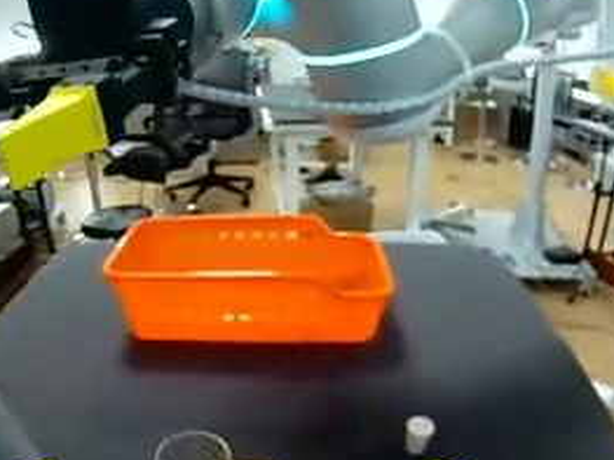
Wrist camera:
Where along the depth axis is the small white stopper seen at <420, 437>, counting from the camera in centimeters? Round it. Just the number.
36

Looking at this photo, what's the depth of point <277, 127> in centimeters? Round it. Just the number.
175

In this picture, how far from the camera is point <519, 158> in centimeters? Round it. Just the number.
462

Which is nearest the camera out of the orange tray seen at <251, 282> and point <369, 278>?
orange tray seen at <251, 282>

